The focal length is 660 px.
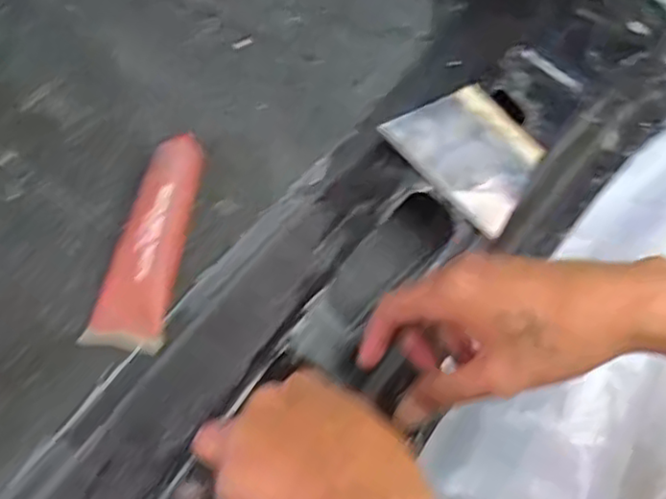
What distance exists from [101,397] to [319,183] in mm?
212

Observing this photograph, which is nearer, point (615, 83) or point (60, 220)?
point (60, 220)

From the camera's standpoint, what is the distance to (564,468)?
461 millimetres

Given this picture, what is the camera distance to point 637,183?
642 millimetres

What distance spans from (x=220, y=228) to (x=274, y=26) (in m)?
0.212

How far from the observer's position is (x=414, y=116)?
50.4cm

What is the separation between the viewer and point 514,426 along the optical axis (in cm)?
46.8

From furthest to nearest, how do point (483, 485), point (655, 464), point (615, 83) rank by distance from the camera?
1. point (655, 464)
2. point (615, 83)
3. point (483, 485)

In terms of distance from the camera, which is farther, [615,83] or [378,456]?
[615,83]

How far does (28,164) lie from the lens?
529 mm

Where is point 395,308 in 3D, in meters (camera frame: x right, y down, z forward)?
(0.035, 0.032, 0.366)

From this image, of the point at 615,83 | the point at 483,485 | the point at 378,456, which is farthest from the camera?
the point at 615,83

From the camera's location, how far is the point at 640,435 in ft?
2.406

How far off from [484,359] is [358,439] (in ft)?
0.246

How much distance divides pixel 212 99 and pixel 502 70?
0.804 ft

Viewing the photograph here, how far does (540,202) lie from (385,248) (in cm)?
14.0

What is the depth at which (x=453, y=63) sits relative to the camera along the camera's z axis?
57.2 cm

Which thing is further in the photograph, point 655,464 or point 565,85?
point 655,464

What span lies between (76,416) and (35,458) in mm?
32

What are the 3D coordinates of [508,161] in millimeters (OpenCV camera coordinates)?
(135, -68, 514)

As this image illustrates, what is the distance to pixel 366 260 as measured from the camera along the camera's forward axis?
0.503 meters

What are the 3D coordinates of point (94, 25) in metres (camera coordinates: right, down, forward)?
(-0.206, -0.193, 0.573)

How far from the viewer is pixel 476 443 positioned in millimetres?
457
